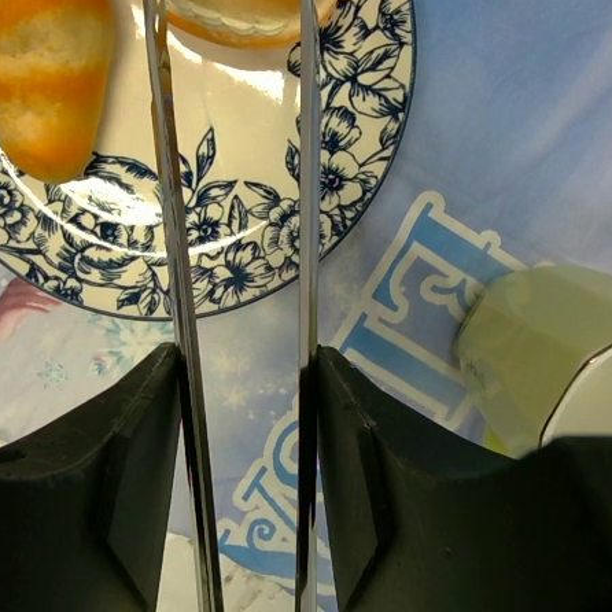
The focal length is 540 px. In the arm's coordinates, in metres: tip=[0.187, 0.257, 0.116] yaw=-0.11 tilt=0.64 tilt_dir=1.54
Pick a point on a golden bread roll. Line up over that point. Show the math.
Golden bread roll: at (33, 11)
Spot straight below the gripper: (263, 282)
Error right in the picture ≈ -0.081 m
Error up in the picture ≈ 0.107 m
Picture right, in the arm's axes = (cos(yaw), sin(yaw)) = (cos(-0.11), sin(-0.11)) = (0.994, -0.110)
Picture up, in the arm's axes = (-sin(yaw), cos(yaw)) = (0.110, 0.994)
Move = error right × picture right + error up × picture up = -0.081 × (0.994, -0.110) + 0.107 × (0.110, 0.994) = (-0.069, 0.115) m
Goal = tip + move = (0.187, 0.257) + (-0.069, 0.115) = (0.118, 0.372) m
Length of the move = √((-0.069)² + 0.115²) = 0.134 m
Lined up before moving (within 0.02 m)? 0.134 ≥ 0.02, so no
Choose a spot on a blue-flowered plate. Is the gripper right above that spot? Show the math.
Blue-flowered plate: at (84, 238)
Spot straight below the gripper: (263, 282)
Error right in the picture ≈ -0.084 m
Error up in the picture ≈ 0.019 m
Picture right, in the arm's axes = (cos(yaw), sin(yaw)) = (cos(-0.11), sin(-0.11)) = (0.994, -0.110)
Picture up, in the arm's axes = (-sin(yaw), cos(yaw)) = (0.110, 0.994)
Move = error right × picture right + error up × picture up = -0.084 × (0.994, -0.110) + 0.019 × (0.110, 0.994) = (-0.081, 0.028) m
Goal = tip + move = (0.187, 0.257) + (-0.081, 0.028) = (0.106, 0.285) m
Length of the move = √((-0.081)² + 0.028²) = 0.086 m
Lined up (within 0.02 m)? 0.086 ≥ 0.02, so no
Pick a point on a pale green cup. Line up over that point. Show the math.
Pale green cup: at (570, 350)
Spot straight below the gripper: (263, 282)
Error right in the picture ≈ 0.094 m
Error up in the picture ≈ -0.003 m
Picture right, in the arm's axes = (cos(yaw), sin(yaw)) = (cos(-0.11), sin(-0.11)) = (0.994, -0.110)
Picture up, in the arm's axes = (-sin(yaw), cos(yaw)) = (0.110, 0.994)
Move = error right × picture right + error up × picture up = 0.094 × (0.994, -0.110) + (-0.003) × (0.110, 0.994) = (0.093, -0.013) m
Goal = tip + move = (0.187, 0.257) + (0.093, -0.013) = (0.280, 0.244) m
Length of the move = √(0.093² + (-0.013)²) = 0.094 m
Lined up before moving (within 0.02 m)? 0.094 ≥ 0.02, so no
